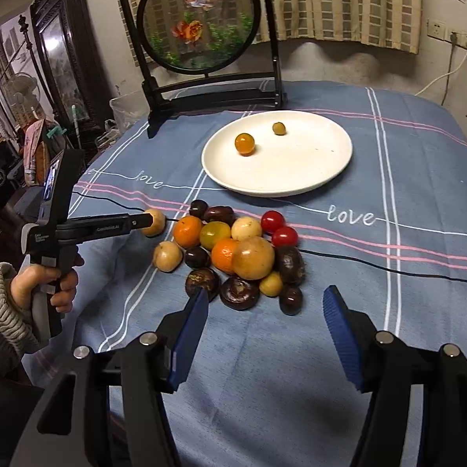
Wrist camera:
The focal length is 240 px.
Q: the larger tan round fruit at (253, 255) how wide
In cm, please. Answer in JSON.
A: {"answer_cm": 4.1}
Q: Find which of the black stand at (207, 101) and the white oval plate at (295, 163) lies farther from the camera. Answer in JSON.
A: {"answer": "black stand"}
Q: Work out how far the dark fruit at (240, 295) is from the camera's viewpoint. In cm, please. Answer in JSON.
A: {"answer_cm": 25.1}
